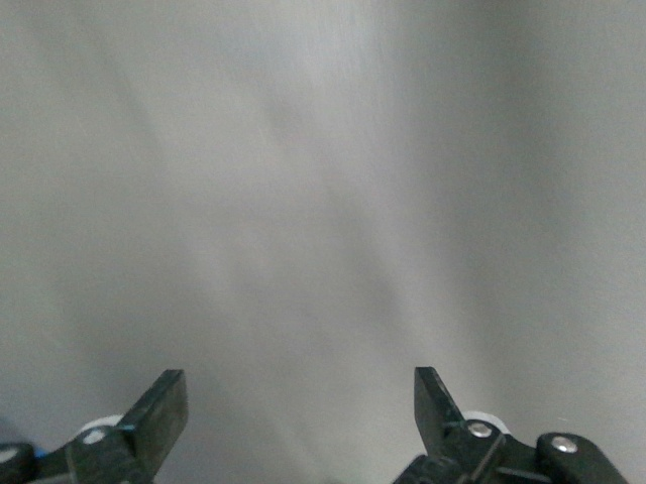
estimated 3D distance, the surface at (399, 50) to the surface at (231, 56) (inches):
5
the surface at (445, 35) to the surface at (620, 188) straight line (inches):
7
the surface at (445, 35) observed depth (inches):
10
